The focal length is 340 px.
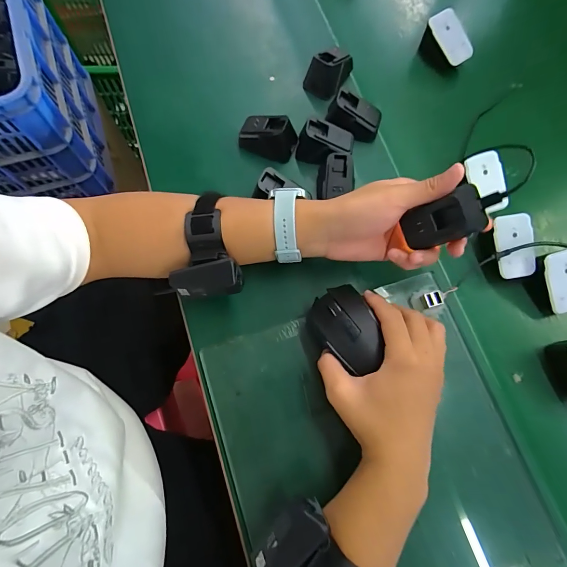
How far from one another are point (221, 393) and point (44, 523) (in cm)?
16.9

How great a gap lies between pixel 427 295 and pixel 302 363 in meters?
0.150

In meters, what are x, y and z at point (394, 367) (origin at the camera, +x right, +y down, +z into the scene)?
(0.093, 0.070, 0.286)

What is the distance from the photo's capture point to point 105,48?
1319 mm

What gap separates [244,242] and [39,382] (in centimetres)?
22.4

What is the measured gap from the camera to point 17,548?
24.0 centimetres

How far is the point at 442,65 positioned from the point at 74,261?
0.534 metres

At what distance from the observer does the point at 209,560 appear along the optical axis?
391 millimetres

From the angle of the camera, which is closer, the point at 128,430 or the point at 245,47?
the point at 128,430

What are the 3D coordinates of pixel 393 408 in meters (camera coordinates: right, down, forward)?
(0.090, 0.103, 0.280)

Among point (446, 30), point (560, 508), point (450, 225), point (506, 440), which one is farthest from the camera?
point (446, 30)

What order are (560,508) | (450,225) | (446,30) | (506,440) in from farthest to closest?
(446,30)
(560,508)
(506,440)
(450,225)

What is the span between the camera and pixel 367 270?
0.409m

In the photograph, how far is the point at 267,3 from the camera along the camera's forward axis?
507 mm

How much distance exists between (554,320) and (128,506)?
51.5cm

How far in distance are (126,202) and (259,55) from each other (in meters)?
0.292

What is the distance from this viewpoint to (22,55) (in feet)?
1.665

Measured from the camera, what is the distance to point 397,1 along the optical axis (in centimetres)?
52.4

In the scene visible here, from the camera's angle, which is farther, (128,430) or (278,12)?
(278,12)

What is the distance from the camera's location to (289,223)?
0.332 m

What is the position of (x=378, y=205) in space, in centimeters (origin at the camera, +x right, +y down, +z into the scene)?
(8.3, -6.8, 30.0)

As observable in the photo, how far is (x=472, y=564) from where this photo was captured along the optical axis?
30.6 cm

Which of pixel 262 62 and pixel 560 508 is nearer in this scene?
pixel 560 508
